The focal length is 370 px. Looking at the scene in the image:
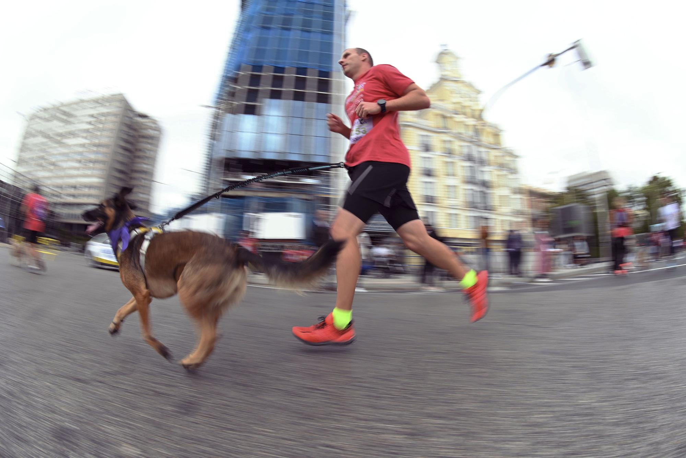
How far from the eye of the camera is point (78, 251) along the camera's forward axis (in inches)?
295

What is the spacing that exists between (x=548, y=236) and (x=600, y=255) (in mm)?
12789

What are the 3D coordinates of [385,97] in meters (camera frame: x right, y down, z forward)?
(0.29, -0.91, 2.60)

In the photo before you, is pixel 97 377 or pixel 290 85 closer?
pixel 97 377

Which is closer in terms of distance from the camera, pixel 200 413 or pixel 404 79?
pixel 200 413

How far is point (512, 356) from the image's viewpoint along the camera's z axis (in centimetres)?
219

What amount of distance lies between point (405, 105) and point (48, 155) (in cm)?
562

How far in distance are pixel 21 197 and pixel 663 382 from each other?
8.42m

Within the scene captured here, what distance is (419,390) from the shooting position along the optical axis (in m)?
1.64

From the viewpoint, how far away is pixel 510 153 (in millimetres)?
15445

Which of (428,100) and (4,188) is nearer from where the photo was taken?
(428,100)

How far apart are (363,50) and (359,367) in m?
2.29

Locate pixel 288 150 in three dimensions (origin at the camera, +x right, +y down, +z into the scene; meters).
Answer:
(-4.81, -6.96, 33.31)

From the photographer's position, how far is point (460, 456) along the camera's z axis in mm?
1092

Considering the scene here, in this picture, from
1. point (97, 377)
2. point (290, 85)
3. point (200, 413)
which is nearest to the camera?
point (200, 413)

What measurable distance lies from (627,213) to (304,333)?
11683 mm

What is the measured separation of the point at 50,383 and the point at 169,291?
695 mm

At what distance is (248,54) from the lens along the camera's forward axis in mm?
36844

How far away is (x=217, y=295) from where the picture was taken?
2.00m

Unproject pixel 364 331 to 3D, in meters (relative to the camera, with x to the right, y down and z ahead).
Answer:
(0.17, 0.84, 3.05)

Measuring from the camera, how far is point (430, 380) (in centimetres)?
177

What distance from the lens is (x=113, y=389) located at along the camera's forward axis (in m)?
1.59

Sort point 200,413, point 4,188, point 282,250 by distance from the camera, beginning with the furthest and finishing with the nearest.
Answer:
point 282,250 → point 4,188 → point 200,413
